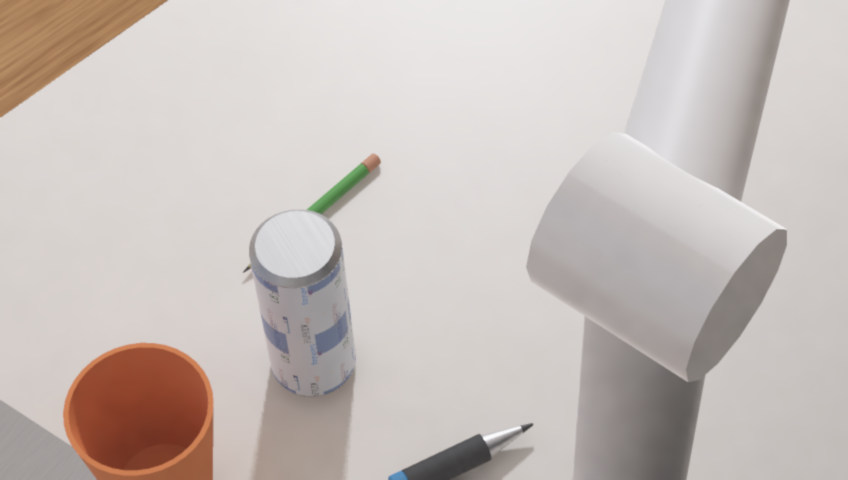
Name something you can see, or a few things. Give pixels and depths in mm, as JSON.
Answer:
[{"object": "can", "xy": [303, 301], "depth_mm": 1100}]

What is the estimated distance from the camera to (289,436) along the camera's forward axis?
1182 millimetres

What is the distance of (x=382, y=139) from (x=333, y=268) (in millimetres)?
228

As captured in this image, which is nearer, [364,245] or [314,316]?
[314,316]

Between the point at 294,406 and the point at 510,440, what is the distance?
136mm

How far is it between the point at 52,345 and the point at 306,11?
1.012 feet

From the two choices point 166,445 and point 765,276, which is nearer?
point 765,276

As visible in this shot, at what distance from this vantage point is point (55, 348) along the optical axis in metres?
1.222

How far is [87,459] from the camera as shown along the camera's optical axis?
1.065m

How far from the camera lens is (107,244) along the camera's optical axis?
1264 mm

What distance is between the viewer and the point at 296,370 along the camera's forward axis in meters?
1.167

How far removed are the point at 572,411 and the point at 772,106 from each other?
0.889 ft

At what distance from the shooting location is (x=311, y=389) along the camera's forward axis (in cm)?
118.4

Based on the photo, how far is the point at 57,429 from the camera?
1.190m

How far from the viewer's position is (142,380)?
3.694ft

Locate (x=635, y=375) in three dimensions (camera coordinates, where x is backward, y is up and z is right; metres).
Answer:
(-0.742, -0.052, 0.081)

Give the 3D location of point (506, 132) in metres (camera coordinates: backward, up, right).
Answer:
(-1.303, 0.072, 0.055)
